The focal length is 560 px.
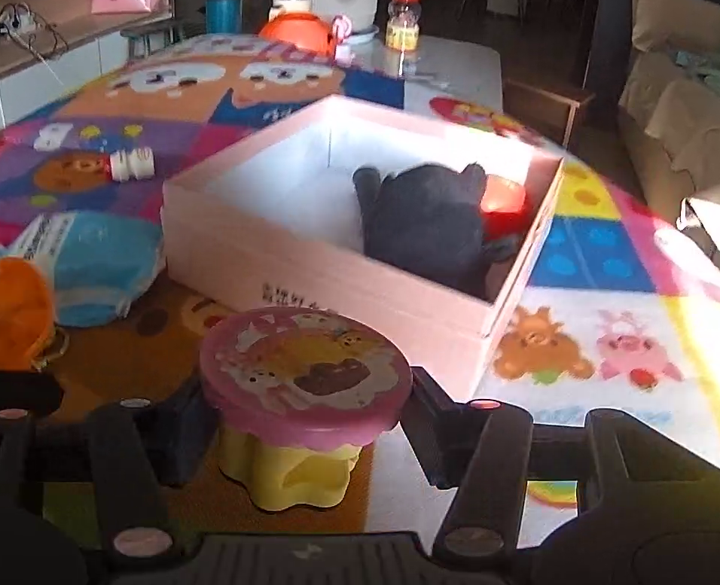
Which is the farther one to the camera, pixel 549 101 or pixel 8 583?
pixel 549 101

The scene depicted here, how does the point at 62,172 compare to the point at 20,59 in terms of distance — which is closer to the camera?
the point at 62,172

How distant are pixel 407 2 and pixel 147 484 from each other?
1352 millimetres

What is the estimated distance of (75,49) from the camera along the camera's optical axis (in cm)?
181.7

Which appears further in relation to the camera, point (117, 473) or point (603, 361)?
point (603, 361)

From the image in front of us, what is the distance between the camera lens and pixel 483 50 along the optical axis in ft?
4.478

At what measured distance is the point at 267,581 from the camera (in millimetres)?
52

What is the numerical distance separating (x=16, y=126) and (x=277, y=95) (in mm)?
298

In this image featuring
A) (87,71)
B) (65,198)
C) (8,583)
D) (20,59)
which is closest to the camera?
(8,583)

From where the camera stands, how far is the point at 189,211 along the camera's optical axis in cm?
29.9

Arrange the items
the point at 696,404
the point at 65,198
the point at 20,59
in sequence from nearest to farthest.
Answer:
the point at 696,404, the point at 65,198, the point at 20,59

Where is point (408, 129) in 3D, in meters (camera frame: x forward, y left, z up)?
(0.418, -0.038, 0.124)

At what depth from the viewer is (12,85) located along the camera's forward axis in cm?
158.8

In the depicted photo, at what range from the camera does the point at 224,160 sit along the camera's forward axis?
341 millimetres

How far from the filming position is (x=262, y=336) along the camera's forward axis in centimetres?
13.0

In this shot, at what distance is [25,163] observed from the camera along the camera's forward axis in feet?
1.477

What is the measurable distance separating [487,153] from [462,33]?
323.4 cm

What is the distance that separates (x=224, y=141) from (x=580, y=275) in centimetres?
33.4

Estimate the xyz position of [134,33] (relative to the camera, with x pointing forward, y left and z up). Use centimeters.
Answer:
(209.9, 96.5, 111.3)

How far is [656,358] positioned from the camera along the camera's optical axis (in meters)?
0.309

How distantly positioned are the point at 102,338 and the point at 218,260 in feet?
0.265

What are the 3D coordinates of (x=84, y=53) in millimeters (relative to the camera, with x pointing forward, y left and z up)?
(1871, 1075, 933)

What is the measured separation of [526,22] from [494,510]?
4333 mm
